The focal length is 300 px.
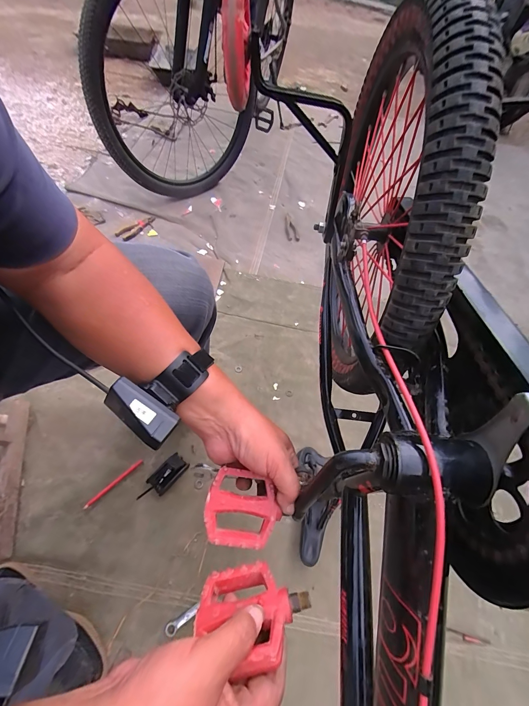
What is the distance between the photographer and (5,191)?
19.5 centimetres

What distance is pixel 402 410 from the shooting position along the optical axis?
0.839ft

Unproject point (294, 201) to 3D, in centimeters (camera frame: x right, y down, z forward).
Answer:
(13.1, -66.1, 131.3)

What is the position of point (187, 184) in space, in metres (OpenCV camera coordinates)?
(-0.323, -0.704, 1.258)

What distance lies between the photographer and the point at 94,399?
75.3cm

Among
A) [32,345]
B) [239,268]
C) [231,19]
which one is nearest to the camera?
[231,19]

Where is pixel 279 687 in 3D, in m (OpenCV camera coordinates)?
(0.011, 0.248, 0.223)

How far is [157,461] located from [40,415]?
298 mm

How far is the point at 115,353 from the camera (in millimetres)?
286

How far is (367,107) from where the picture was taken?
49.0cm

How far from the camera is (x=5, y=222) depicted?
0.205 meters

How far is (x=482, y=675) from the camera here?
550 millimetres

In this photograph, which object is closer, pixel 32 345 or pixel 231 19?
pixel 231 19

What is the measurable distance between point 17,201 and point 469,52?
341mm

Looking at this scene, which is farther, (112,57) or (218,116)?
(112,57)

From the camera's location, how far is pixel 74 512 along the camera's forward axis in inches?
24.25

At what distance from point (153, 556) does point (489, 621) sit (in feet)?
2.178

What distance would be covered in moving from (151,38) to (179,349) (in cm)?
251.2

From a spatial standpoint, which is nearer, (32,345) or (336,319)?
(32,345)

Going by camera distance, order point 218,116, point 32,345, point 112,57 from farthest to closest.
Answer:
1. point 112,57
2. point 218,116
3. point 32,345

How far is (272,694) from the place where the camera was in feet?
0.716

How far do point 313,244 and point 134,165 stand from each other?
0.691 m

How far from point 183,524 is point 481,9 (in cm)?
79.8
